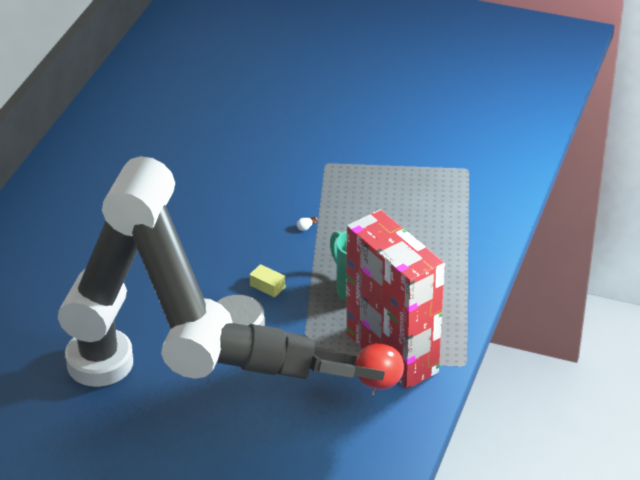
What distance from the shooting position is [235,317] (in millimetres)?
2588

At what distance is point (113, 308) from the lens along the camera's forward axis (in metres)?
2.462

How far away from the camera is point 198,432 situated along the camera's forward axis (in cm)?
245.2

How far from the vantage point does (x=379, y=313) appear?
2.489 metres

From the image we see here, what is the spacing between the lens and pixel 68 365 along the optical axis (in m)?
2.527

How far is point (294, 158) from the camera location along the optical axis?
2950 mm

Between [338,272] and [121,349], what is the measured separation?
1.195 ft

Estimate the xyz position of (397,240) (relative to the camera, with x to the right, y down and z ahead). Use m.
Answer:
(0.113, 0.001, 2.437)

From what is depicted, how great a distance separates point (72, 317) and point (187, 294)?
0.237 meters

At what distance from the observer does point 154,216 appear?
227.8 centimetres

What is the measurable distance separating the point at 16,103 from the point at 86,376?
60.0 cm

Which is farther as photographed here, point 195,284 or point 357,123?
point 357,123

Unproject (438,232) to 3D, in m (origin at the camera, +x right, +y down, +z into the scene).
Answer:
(0.197, -0.012, 2.793)

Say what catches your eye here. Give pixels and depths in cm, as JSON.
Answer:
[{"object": "box", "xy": [394, 294], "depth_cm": 242.8}]

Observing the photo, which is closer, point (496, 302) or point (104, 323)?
point (104, 323)

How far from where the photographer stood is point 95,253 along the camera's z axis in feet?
7.823

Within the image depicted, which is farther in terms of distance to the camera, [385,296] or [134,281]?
[134,281]

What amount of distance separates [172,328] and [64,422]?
277 millimetres
